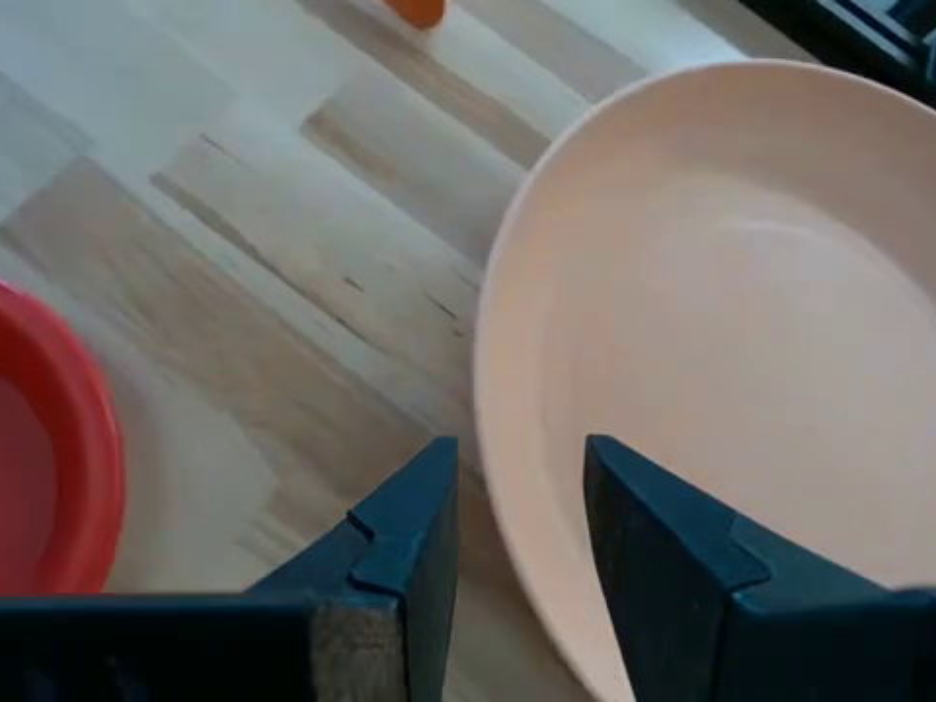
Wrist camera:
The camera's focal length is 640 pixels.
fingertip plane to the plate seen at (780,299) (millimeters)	140
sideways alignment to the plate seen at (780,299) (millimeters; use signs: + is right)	+109
